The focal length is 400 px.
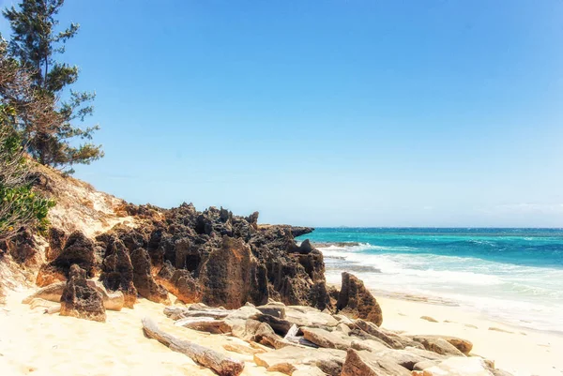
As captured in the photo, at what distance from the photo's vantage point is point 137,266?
29.3 ft

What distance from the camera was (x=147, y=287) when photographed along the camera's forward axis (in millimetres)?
8875

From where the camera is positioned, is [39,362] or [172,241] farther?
[172,241]

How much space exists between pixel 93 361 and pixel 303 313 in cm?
477

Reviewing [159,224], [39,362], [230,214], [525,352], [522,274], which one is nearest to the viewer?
[39,362]

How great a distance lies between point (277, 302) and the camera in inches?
376

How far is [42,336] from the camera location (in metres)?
5.18

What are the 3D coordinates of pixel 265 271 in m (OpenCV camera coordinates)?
(-0.43, 2.18, 10.39)

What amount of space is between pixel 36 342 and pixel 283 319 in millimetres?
4068

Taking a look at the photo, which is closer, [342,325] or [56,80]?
[342,325]

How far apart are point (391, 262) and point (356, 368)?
27.4 m

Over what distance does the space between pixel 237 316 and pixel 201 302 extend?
2.28 metres

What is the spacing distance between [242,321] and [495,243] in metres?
61.6

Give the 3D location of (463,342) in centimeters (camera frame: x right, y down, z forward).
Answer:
(393, 335, 862)

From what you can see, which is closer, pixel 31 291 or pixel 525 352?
pixel 31 291

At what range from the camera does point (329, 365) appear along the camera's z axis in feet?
18.1

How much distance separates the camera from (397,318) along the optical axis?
39.4ft

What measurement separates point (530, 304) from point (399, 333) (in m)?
8.24

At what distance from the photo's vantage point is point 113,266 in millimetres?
8242

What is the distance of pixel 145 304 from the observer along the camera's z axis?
8406mm

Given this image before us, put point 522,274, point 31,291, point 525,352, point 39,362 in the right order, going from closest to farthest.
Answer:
point 39,362, point 31,291, point 525,352, point 522,274

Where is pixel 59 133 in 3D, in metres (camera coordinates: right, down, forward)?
(-9.59, -2.35, 17.20)

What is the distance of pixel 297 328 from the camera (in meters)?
7.27
